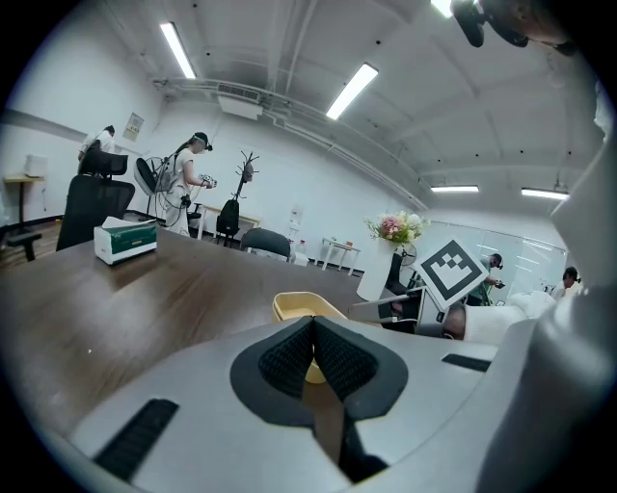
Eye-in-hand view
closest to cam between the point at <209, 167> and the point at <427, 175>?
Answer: point at <209, 167>
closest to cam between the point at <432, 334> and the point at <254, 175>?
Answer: point at <432, 334>
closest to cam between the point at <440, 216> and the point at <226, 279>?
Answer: point at <226, 279>
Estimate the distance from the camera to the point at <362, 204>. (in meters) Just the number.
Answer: 3.63
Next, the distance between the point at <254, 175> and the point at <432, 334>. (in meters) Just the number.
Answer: 3.40
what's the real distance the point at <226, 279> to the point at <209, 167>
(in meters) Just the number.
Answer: 3.38
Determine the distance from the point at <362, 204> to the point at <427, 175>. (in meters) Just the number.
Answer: 2.38
